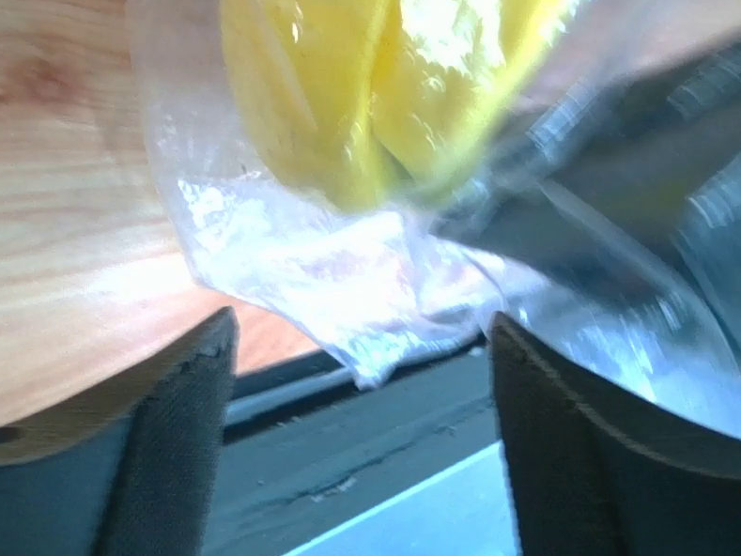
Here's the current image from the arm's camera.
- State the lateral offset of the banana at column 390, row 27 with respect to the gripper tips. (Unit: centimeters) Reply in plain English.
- 0.5 cm right to line up with the banana at column 390, row 27.
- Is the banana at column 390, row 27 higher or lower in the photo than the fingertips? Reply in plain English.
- In the photo, the banana at column 390, row 27 appears higher than the fingertips.
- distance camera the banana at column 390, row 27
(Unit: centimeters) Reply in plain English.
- That's 10.8 cm.
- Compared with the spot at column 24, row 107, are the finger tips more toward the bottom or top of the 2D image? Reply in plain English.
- The finger tips are nearer the bottom of the 2D image than the spot at column 24, row 107.
